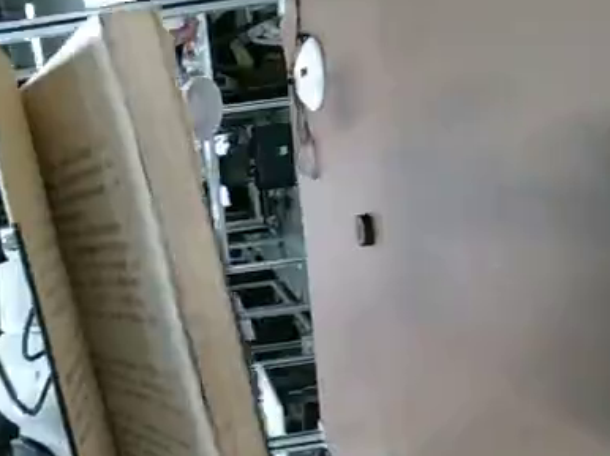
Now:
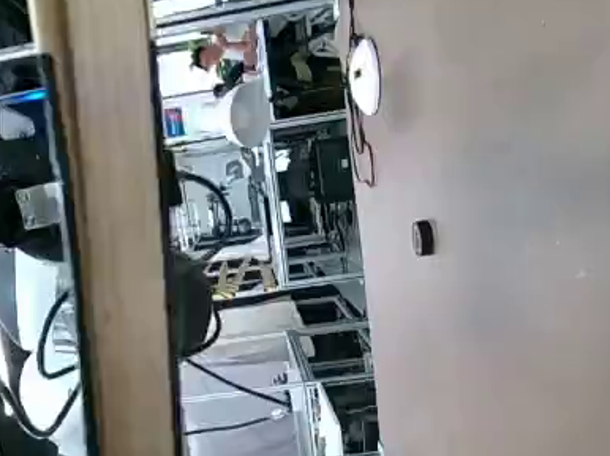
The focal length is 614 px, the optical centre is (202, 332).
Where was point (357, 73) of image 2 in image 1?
[303, 71]
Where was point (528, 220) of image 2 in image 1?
[460, 218]
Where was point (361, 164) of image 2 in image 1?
[304, 157]
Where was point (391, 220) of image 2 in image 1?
[332, 211]
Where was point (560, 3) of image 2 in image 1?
[489, 29]
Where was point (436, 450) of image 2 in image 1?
[376, 426]
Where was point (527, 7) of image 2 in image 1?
[460, 28]
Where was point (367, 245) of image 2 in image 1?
[310, 234]
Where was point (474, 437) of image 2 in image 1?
[411, 413]
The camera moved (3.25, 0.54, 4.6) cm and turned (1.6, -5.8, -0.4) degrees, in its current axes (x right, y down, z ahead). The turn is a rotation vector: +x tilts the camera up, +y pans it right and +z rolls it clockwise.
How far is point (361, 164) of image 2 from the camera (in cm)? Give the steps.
Same point in image 1: (304, 157)
Lens distortion: small
Corrected for the turn = (304, 157) rotated by (-1.6, 5.8, 0.4) degrees = (369, 173)
Shift in y = 173 − 164 = 9 px, too small to triangulate
Estimated depth ≈ 139.5 cm
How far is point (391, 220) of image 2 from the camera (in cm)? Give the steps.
Same point in image 1: (332, 211)
Lens distortion: small
Corrected for the turn = (332, 211) rotated by (-1.6, 5.8, 0.4) degrees = (399, 227)
Shift in x = 399 − 391 = 8 px, too small to triangulate
Estimated depth ≈ 118.8 cm
